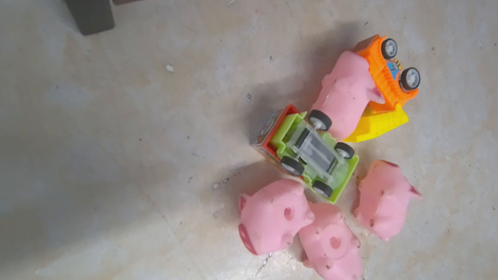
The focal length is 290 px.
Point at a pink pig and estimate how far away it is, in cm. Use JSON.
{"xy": [385, 189], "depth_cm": 17.8}
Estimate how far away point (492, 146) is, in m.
0.258
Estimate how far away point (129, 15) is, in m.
0.142
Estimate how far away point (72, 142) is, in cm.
13.4
